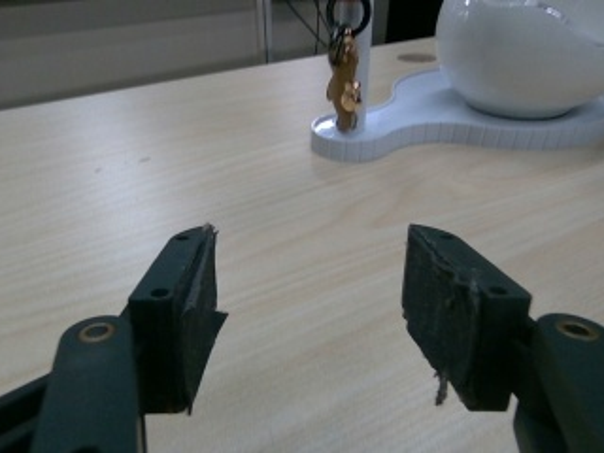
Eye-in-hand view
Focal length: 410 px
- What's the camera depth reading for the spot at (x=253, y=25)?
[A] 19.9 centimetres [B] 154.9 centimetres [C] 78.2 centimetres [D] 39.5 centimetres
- [B] 154.9 centimetres
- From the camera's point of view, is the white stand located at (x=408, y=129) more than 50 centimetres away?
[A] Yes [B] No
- [B] No
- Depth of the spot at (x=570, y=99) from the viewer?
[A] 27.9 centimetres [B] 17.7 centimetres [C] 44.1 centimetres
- [A] 27.9 centimetres
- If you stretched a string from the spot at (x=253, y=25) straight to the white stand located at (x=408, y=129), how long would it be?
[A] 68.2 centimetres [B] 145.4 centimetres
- [B] 145.4 centimetres
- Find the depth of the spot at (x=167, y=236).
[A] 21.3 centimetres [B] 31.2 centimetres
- [A] 21.3 centimetres
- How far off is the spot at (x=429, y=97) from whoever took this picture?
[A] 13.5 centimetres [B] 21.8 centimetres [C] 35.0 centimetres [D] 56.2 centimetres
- [C] 35.0 centimetres
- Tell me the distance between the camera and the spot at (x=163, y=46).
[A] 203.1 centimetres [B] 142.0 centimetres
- [B] 142.0 centimetres
